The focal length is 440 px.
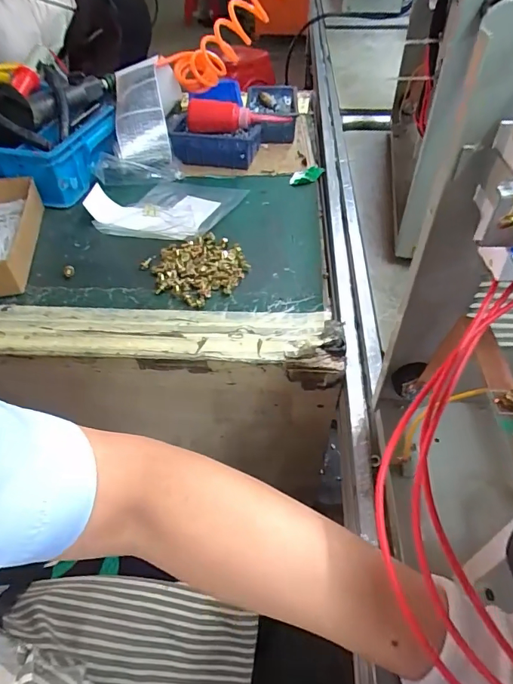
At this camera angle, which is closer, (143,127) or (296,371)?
(296,371)

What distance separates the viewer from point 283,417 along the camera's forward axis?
0.517 m

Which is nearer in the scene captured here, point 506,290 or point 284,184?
point 506,290

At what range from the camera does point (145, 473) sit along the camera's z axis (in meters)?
0.256

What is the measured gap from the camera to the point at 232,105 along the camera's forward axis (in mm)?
743

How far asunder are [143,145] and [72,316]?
36.3 cm

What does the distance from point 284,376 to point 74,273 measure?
0.300 metres

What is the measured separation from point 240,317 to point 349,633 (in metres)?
0.324

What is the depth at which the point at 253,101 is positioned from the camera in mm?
857

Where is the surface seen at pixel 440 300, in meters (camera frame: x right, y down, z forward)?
(0.135, -0.031, 0.321)

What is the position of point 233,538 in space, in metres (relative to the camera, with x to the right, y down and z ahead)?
(-0.013, 0.109, 0.241)

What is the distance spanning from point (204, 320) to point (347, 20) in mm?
1710

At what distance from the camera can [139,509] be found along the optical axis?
0.251m

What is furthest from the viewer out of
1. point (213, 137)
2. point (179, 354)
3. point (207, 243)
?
point (213, 137)

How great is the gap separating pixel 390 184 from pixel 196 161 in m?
0.329

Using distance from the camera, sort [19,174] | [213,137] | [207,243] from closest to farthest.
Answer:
[207,243]
[19,174]
[213,137]

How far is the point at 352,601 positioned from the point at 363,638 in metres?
0.018

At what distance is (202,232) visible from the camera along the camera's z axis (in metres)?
0.586

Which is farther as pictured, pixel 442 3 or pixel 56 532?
pixel 442 3

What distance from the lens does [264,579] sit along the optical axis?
0.238 meters

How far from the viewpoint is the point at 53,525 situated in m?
0.230

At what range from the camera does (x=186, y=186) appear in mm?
707

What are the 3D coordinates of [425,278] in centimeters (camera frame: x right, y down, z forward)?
(12.1, -4.6, 31.3)
